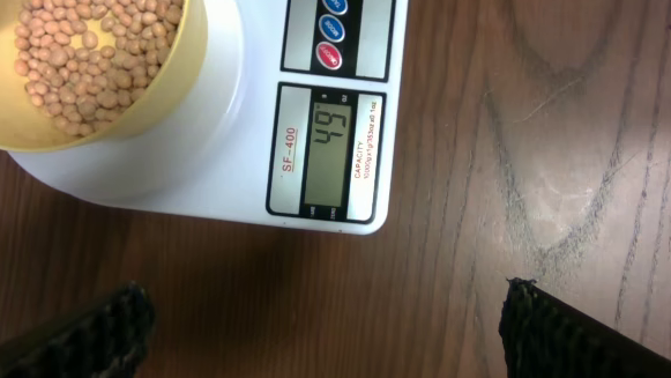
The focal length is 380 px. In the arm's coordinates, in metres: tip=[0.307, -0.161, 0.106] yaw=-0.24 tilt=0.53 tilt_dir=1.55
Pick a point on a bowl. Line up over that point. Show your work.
Bowl: at (0, 120)
Spot straight below the gripper: (354, 247)
Gap right in the image: about -0.147 m
Gap up in the image: about 0.058 m
Image right, in the arm's axes = (cos(yaw), sin(yaw)) = (cos(-0.24), sin(-0.24)) = (0.971, -0.238)
Image up, in the arm's axes = (-sin(yaw), cos(yaw)) = (0.238, 0.971)
Move = gap right * image right + gap up * image up = -0.147 * (0.971, -0.238) + 0.058 * (0.238, 0.971) = (-0.129, 0.091) m
Target = tip + move = (0.307, -0.161) + (-0.129, 0.091) = (0.178, -0.070) m
Distance to move = sqrt((-0.129)^2 + 0.091^2) = 0.158 m
Lined up before the move (within 0.02 m)? 0.158 >= 0.02, so no
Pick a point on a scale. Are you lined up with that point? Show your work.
Scale: at (267, 155)
Spot straight below the gripper: (354, 247)
Gap right in the image: about -0.044 m
Gap up in the image: about 0.048 m
Image right, in the arm's axes = (cos(yaw), sin(yaw)) = (cos(-0.24), sin(-0.24)) = (0.971, -0.238)
Image up, in the arm's axes = (-sin(yaw), cos(yaw)) = (0.238, 0.971)
Move = gap right * image right + gap up * image up = -0.044 * (0.971, -0.238) + 0.048 * (0.238, 0.971) = (-0.031, 0.057) m
Target = tip + move = (0.307, -0.161) + (-0.031, 0.057) = (0.276, -0.104) m
Distance to move = sqrt((-0.031)^2 + 0.057^2) = 0.065 m
Lined up (within 0.02 m)? 0.065 >= 0.02, so no
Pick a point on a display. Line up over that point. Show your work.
Display: at (332, 115)
Spot straight below the gripper: (354, 247)
Gap right in the image: about -0.011 m
Gap up in the image: about 0.069 m
Image right, in the arm's axes = (cos(yaw), sin(yaw)) = (cos(-0.24), sin(-0.24)) = (0.971, -0.238)
Image up, in the arm's axes = (-sin(yaw), cos(yaw)) = (0.238, 0.971)
Move = gap right * image right + gap up * image up = -0.011 * (0.971, -0.238) + 0.069 * (0.238, 0.971) = (0.006, 0.070) m
Target = tip + move = (0.307, -0.161) + (0.006, 0.070) = (0.313, -0.091) m
Distance to move = sqrt(0.006^2 + 0.070^2) = 0.070 m
Lined up before the move (within 0.02 m)? 0.070 >= 0.02, so no
